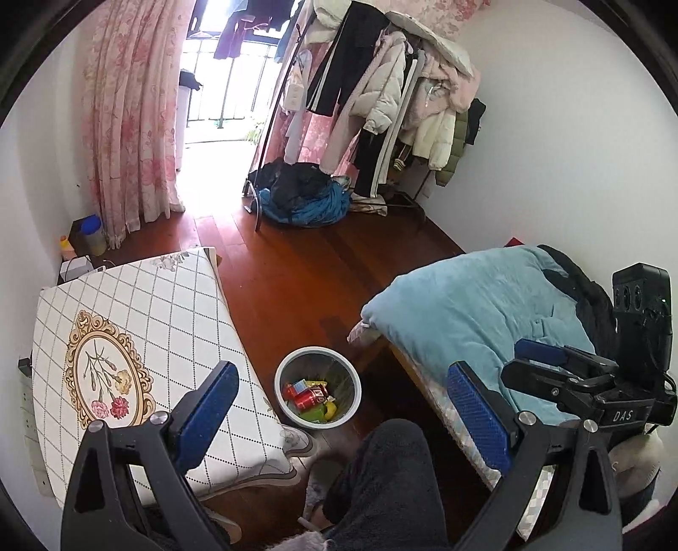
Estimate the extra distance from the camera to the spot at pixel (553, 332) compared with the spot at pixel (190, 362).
302 millimetres
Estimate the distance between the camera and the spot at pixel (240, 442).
380 millimetres
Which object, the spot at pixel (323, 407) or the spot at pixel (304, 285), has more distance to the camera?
the spot at pixel (304, 285)
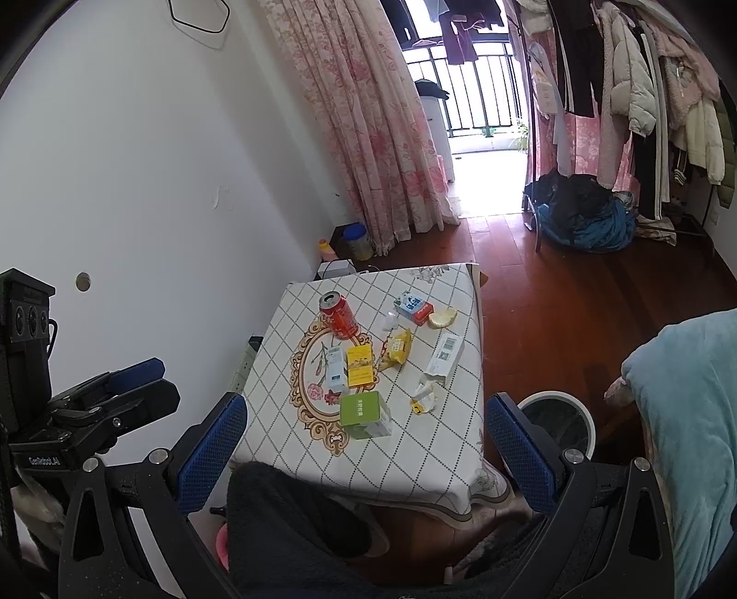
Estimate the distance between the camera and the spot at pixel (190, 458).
67 millimetres
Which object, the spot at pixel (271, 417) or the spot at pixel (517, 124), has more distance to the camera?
the spot at pixel (517, 124)
